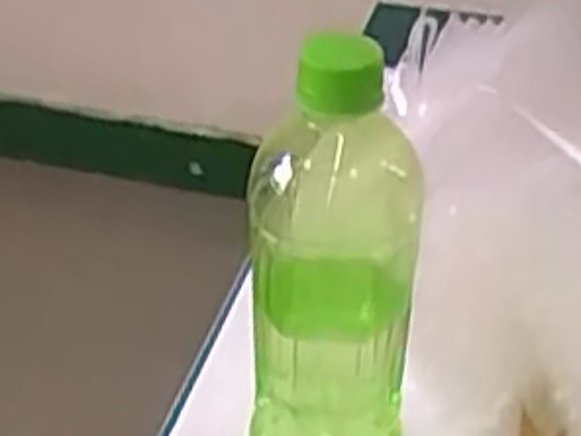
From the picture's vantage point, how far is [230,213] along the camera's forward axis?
1.663 metres

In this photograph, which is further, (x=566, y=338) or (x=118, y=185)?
(x=118, y=185)

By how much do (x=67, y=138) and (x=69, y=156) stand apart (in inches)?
1.15

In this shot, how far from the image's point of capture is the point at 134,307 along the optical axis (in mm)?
1769

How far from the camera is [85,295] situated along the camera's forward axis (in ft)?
5.896

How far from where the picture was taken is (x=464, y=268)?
481 millimetres

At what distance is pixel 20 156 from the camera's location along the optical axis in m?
1.841

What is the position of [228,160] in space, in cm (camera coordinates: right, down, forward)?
(-8.5, -7.9, 161.1)

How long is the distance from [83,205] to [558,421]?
137.1cm

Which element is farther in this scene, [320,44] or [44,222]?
[44,222]

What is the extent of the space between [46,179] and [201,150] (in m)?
0.307

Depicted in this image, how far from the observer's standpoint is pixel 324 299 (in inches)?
18.60

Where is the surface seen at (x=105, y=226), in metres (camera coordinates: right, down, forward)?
(-0.280, 0.014, 1.778)

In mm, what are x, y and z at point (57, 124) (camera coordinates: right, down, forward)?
(-349, -139, 1779)

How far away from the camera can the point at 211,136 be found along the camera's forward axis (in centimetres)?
160.7

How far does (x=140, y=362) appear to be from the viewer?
5.859ft

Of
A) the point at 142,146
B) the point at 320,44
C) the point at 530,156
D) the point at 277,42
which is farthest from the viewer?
the point at 142,146

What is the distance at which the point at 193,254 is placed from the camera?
1708 mm

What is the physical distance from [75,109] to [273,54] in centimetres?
44.0

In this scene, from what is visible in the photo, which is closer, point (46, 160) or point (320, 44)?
point (320, 44)

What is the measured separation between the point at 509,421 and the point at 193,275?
4.045ft

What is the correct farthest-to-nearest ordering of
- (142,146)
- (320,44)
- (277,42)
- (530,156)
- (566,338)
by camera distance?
(142,146)
(277,42)
(530,156)
(566,338)
(320,44)

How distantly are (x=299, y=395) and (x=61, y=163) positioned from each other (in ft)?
4.515
